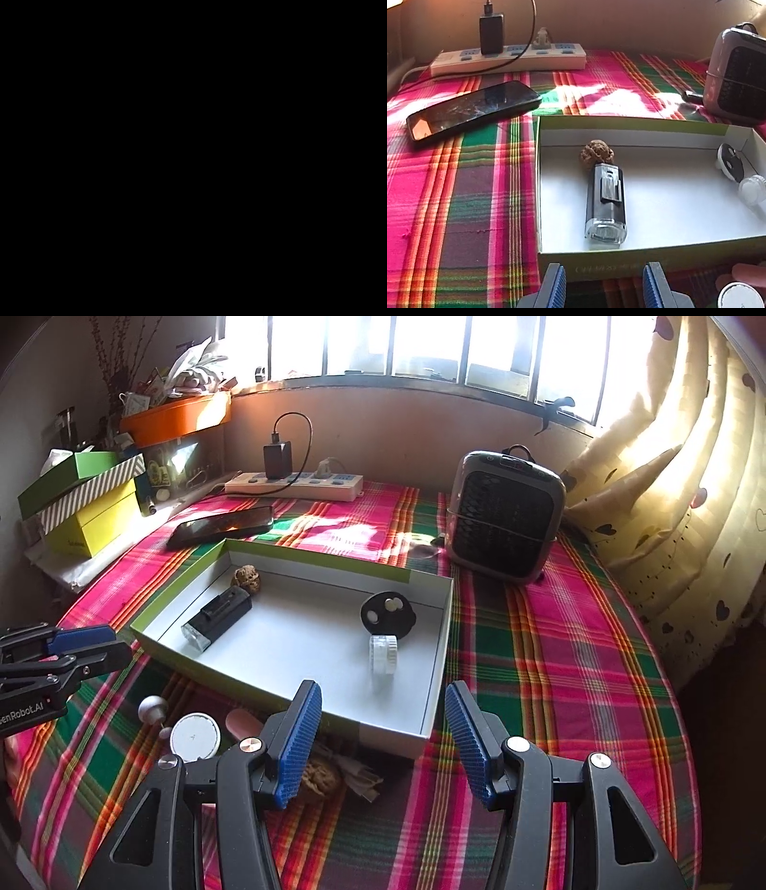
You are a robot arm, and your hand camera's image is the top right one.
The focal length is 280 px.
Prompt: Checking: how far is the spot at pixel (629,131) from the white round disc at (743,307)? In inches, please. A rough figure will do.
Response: Approximately 7 inches.

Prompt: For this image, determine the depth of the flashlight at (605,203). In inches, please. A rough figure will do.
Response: Approximately 7 inches.

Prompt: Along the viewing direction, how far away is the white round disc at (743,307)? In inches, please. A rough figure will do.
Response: Approximately 5 inches.

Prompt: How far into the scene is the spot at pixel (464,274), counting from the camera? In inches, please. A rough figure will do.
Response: Approximately 6 inches.

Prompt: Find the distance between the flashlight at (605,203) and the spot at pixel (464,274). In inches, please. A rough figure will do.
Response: Approximately 4 inches.

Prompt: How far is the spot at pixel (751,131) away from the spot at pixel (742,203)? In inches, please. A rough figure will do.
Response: Approximately 4 inches.

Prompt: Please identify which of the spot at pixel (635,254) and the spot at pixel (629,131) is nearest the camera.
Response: The spot at pixel (635,254).

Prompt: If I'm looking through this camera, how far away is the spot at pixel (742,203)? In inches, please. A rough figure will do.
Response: Approximately 9 inches.

